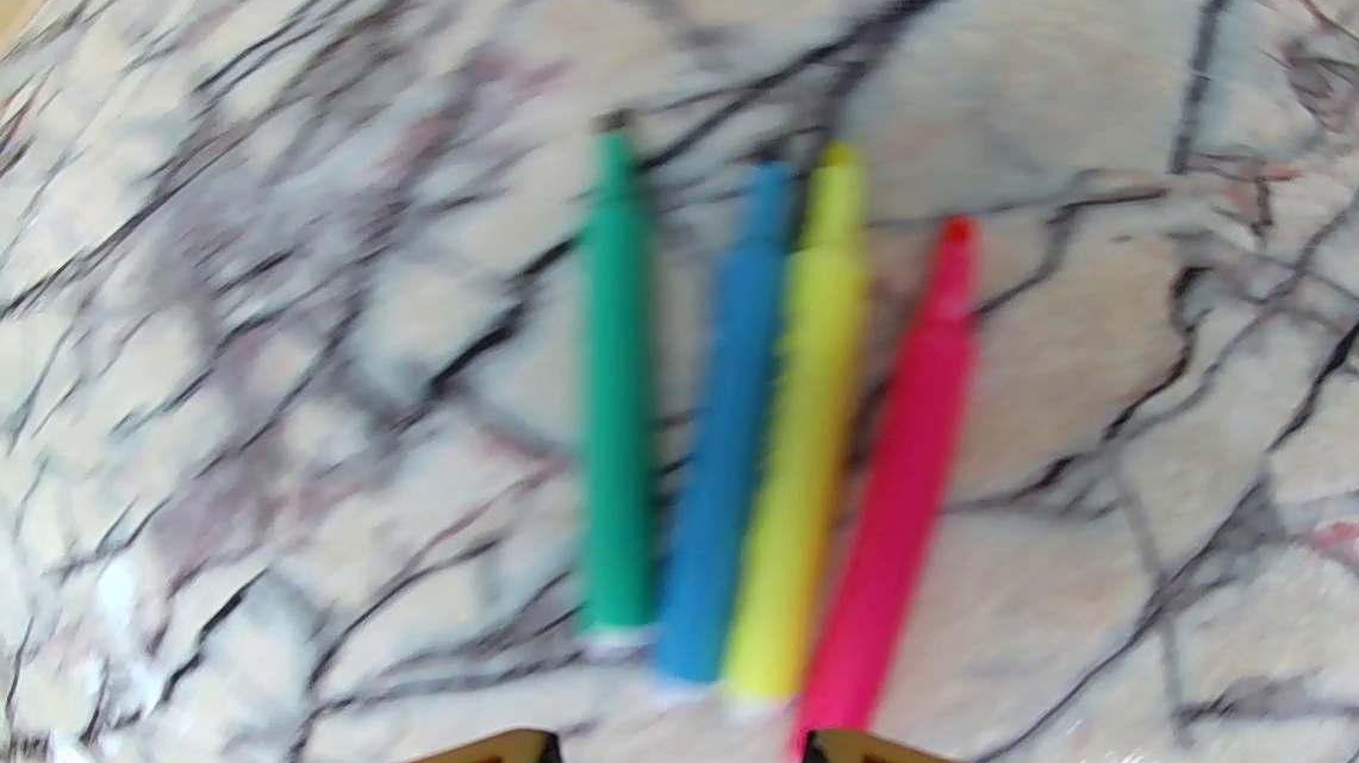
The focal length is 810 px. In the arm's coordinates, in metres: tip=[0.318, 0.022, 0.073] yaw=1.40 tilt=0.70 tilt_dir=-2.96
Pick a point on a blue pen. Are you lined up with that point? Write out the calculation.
Blue pen: at (748, 285)
Where the gripper would land, going straight down: (787, 609)
Offset right in the image ≈ -0.008 m
Offset up in the image ≈ 0.066 m
Image right, in the arm's axes = (cos(yaw), sin(yaw)) = (cos(1.40), sin(1.40)) = (0.170, 0.985)
Image up, in the arm's axes = (-sin(yaw), cos(yaw)) = (-0.985, 0.170)
Move = offset right × image right + offset up × image up = -0.008 × (0.170, 0.985) + 0.066 × (-0.985, 0.170) = (-0.066, 0.003) m
Target = tip + move = (0.318, 0.022) + (-0.066, 0.003) = (0.252, 0.025) m
Distance to move = √((-0.066)² + 0.003²) = 0.066 m
Lined up (within 0.02 m)? 0.066 ≥ 0.02, so no
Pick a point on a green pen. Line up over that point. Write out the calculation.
Green pen: at (616, 458)
Where the gripper would land, going straight down: (787, 609)
Offset right in the image ≈ -0.037 m
Offset up in the image ≈ 0.030 m
Image right, in the arm's axes = (cos(yaw), sin(yaw)) = (cos(1.40), sin(1.40)) = (0.170, 0.985)
Image up, in the arm's axes = (-sin(yaw), cos(yaw)) = (-0.985, 0.170)
Move = offset right × image right + offset up × image up = -0.037 × (0.170, 0.985) + 0.030 × (-0.985, 0.170) = (-0.036, -0.031) m
Target = tip + move = (0.318, 0.022) + (-0.036, -0.031) = (0.282, -0.009) m
Distance to move = √((-0.036)² + (-0.031)²) = 0.048 m
Lined up before moving (within 0.02 m)? 0.048 ≥ 0.02, so no
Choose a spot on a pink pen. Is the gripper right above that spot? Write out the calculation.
Pink pen: at (929, 386)
Where the gripper would land, going straight down: (787, 609)
Offset right in the image ≈ 0.027 m
Offset up in the image ≈ 0.043 m
Image right, in the arm's axes = (cos(yaw), sin(yaw)) = (cos(1.40), sin(1.40)) = (0.170, 0.985)
Image up, in the arm's axes = (-sin(yaw), cos(yaw)) = (-0.985, 0.170)
Move = offset right × image right + offset up × image up = 0.027 × (0.170, 0.985) + 0.043 × (-0.985, 0.170) = (-0.038, 0.034) m
Target = tip + move = (0.318, 0.022) + (-0.038, 0.034) = (0.280, 0.056) m
Distance to move = √((-0.038)² + 0.034²) = 0.051 m
Lined up (within 0.02 m)? 0.051 ≥ 0.02, so no
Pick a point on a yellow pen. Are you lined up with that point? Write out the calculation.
Yellow pen: at (828, 271)
Where the gripper would land, going straight down: (787, 609)
Offset right in the image ≈ 0.009 m
Offset up in the image ≈ 0.066 m
Image right, in the arm's axes = (cos(yaw), sin(yaw)) = (cos(1.40), sin(1.40)) = (0.170, 0.985)
Image up, in the arm's axes = (-sin(yaw), cos(yaw)) = (-0.985, 0.170)
Move = offset right × image right + offset up × image up = 0.009 × (0.170, 0.985) + 0.066 × (-0.985, 0.170) = (-0.063, 0.020) m
Target = tip + move = (0.318, 0.022) + (-0.063, 0.020) = (0.255, 0.042) m
Distance to move = √((-0.063)² + 0.020²) = 0.066 m
Lined up (within 0.02 m)? 0.066 ≥ 0.02, so no
